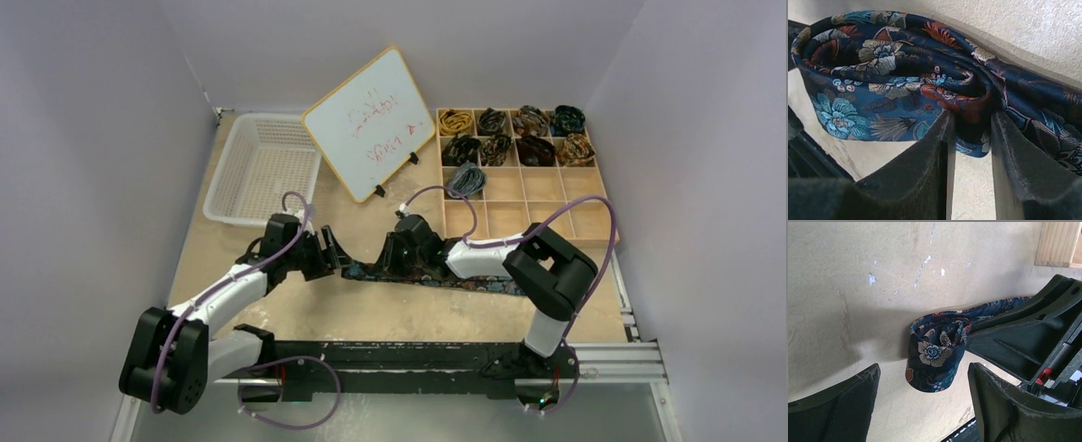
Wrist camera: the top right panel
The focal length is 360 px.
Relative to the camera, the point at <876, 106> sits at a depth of 14.5cm.
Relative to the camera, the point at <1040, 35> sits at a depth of 12.2cm.
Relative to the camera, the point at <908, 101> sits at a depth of 14.1cm.
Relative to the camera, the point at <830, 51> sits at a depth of 15.8cm.
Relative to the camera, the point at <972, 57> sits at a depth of 14.1cm.
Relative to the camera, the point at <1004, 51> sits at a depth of 13.8cm.
